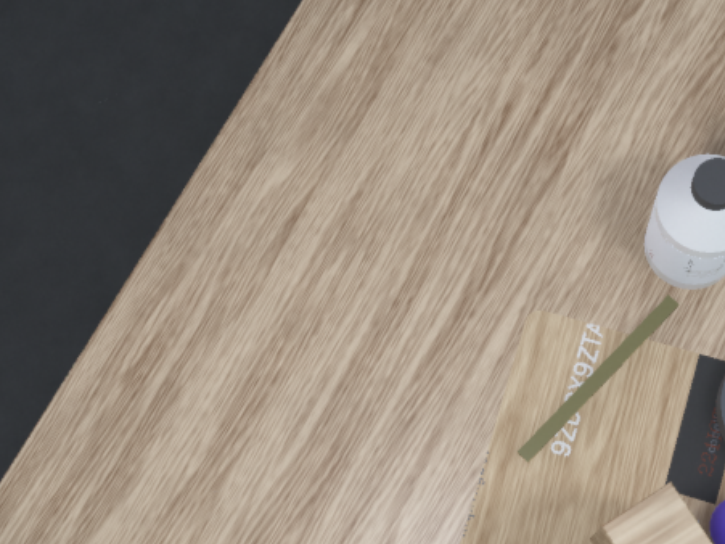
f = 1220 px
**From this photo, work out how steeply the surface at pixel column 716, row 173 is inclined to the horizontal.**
0°

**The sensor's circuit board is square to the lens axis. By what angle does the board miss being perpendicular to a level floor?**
73°

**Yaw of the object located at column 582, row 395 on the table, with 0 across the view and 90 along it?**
45°

